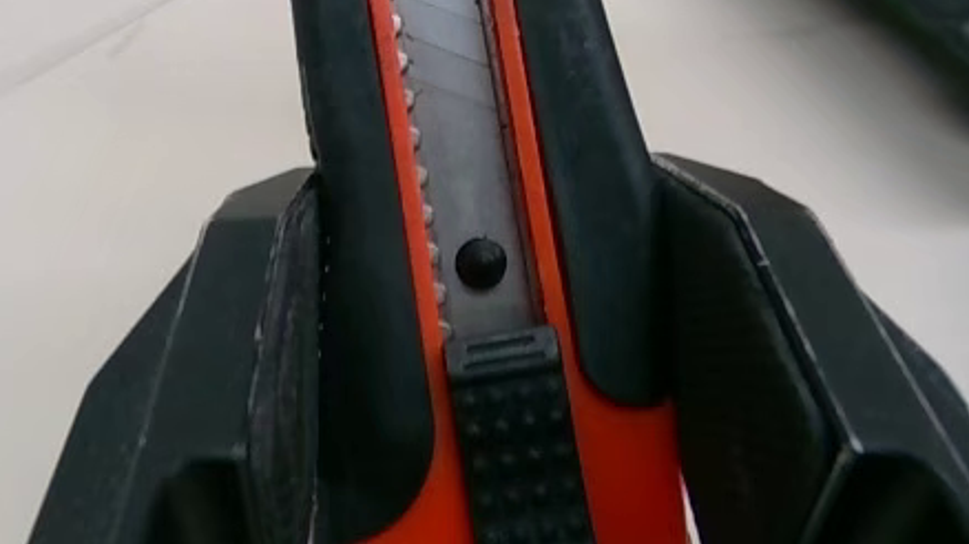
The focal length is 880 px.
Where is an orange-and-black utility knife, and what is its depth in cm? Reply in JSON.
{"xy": [505, 540], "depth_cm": 7.9}
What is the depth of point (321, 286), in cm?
8.7
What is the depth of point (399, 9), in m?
0.093
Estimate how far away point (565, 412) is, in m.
0.081
